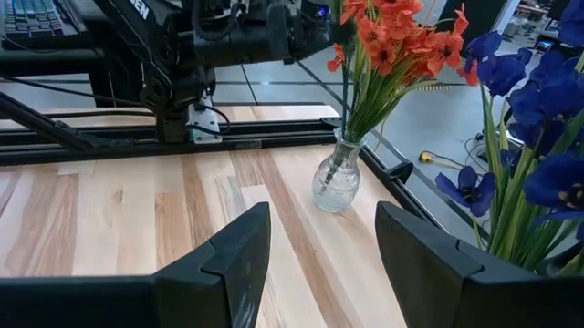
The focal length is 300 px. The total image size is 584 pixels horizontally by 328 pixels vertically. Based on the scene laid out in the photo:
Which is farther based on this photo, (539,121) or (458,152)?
(458,152)

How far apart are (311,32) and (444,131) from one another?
2.834 meters

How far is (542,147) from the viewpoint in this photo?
0.505ft

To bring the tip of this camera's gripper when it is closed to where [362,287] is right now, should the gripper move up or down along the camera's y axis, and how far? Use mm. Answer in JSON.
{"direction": "down", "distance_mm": 143}

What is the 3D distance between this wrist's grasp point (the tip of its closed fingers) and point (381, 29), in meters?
0.244

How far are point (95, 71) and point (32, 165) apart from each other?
46.8cm

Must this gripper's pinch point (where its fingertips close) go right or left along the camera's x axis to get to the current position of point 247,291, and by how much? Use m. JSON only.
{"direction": "left", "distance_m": 0.023}

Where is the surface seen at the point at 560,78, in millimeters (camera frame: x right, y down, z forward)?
(126, -42, 139)

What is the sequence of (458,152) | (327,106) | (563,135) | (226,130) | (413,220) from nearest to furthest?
(413,220), (563,135), (226,130), (327,106), (458,152)

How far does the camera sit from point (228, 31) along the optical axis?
14.66 inches

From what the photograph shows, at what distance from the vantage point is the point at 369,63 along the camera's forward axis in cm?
33.0

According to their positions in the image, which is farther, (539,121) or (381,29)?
(381,29)

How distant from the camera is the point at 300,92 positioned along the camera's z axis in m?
3.029

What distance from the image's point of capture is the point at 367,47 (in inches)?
12.07

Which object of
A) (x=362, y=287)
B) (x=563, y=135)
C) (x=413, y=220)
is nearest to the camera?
(x=413, y=220)

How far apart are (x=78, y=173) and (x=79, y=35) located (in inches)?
19.87

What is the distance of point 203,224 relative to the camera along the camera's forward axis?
1.392 ft

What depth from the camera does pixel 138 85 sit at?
32.02 inches

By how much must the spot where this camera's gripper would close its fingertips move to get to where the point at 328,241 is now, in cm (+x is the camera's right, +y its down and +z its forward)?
(3.6, 9.6, 32.8)

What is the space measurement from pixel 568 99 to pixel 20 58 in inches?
40.27

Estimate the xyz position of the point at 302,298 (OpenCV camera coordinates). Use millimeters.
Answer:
(7, 164, 360)

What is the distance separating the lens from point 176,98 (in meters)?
0.463

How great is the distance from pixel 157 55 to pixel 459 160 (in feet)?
8.298

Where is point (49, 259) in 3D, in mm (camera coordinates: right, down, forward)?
(-293, 111, 344)

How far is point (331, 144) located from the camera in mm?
659

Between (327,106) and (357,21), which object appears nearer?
(357,21)

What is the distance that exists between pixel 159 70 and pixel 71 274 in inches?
11.23
